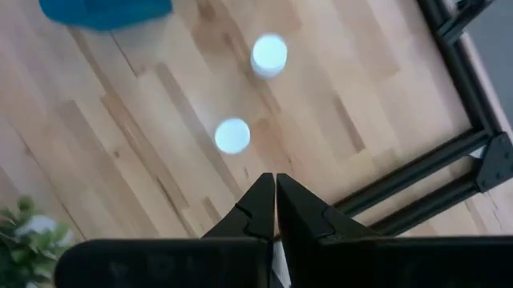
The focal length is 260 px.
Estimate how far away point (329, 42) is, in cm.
33.5
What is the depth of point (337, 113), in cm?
34.6
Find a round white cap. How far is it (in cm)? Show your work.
Pixel: (232, 137)
Endpoints: (232, 118), (232, 154)
Size in pixels = 154 - 118 = 36 px
Actual size ≈ 3.7 cm
Distance from the camera = focal length · actual size / size in pixels = 260 · 3.7 / 36 = 26.7 cm
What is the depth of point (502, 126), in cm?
34.0
